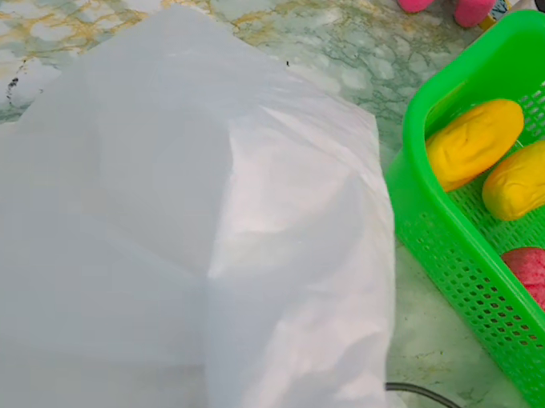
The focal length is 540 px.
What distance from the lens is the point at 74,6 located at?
393 millimetres

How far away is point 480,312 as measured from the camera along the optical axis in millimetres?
411

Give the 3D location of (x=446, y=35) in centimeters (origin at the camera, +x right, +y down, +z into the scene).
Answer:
(18.2, -16.9, 56.2)

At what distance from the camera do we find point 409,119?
14.76 inches

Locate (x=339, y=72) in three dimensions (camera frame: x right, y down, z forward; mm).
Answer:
(60, -115, 483)

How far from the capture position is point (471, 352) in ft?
1.453

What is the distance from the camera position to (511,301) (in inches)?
14.17

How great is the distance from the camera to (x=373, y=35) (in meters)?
0.517

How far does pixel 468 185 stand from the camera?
0.495 metres

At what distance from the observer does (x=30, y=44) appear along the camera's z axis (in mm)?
369

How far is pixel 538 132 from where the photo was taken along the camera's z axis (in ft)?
1.767
